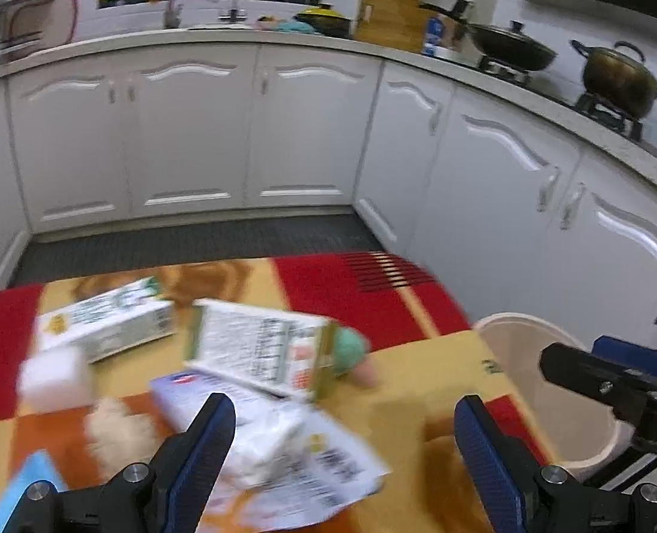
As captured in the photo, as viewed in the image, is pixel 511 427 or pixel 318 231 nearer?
pixel 511 427

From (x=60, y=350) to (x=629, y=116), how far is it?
45.43 inches

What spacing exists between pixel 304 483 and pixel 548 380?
13.2cm

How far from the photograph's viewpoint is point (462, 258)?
963 mm

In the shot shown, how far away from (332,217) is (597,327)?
3.901 feet

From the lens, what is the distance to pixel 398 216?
1.264m

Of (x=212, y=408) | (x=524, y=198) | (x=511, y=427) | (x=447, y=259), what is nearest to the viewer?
(x=212, y=408)

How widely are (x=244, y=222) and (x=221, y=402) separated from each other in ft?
4.637

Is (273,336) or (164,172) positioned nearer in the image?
(273,336)

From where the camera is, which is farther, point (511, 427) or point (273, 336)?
point (511, 427)

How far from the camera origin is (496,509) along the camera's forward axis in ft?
0.223

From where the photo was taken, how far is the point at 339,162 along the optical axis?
1.465 meters

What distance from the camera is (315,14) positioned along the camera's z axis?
1331mm

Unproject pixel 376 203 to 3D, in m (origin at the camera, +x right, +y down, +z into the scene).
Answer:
(0.185, -0.246, 1.404)

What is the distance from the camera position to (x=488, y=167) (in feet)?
2.732

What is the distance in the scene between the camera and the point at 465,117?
88.8cm

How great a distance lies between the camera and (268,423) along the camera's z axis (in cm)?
17.3

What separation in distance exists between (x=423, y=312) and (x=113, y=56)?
1227 millimetres

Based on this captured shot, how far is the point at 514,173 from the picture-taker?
2.478ft

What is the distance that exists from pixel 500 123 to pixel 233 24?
114.6 centimetres

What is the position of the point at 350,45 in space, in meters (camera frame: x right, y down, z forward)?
(0.069, -0.802, 1.148)

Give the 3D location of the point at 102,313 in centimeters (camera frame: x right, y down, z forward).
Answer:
(-18.4, 3.3, 25.7)

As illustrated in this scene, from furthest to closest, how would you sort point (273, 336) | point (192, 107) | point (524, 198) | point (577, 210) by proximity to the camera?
point (192, 107) > point (524, 198) > point (577, 210) > point (273, 336)
